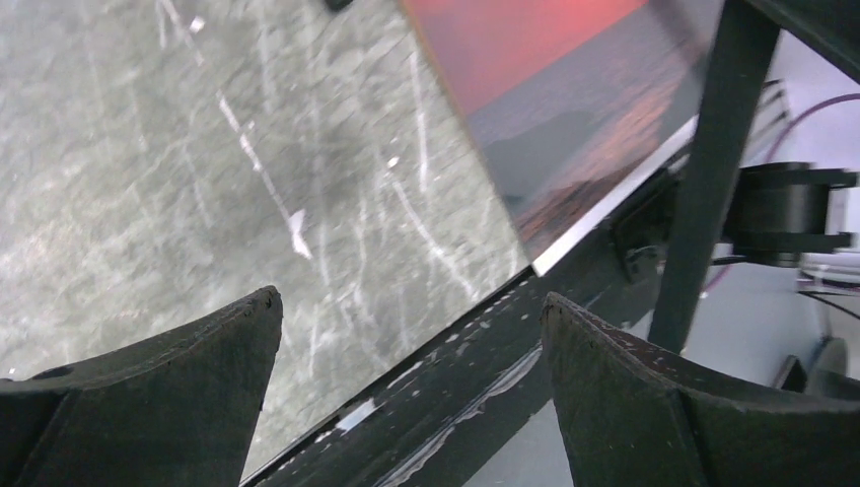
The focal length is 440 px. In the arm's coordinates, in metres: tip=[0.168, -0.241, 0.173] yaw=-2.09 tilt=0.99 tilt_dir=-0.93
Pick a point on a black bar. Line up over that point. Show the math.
Black bar: pixel (744, 45)
Going straight down, the gripper lands at: (293, 269)
Error right in the picture ≈ 0.113 m
Error up in the picture ≈ 0.093 m
Picture right, in the arm's axes = (cos(yaw), sin(yaw)) = (cos(-2.09), sin(-2.09)) = (-0.496, -0.868)
Picture up, in the arm's axes = (-sin(yaw), cos(yaw)) = (0.868, -0.496)
Move = error right × picture right + error up × picture up = 0.113 × (-0.496, -0.868) + 0.093 × (0.868, -0.496) = (0.025, -0.144) m
New position = tip + move = (0.168, -0.241) + (0.025, -0.144) = (0.193, -0.385) m
Length of the move = √(0.025² + (-0.144)²) = 0.146 m
Lined up to begin with (within 0.02 m)? 0.146 ≥ 0.02, so no
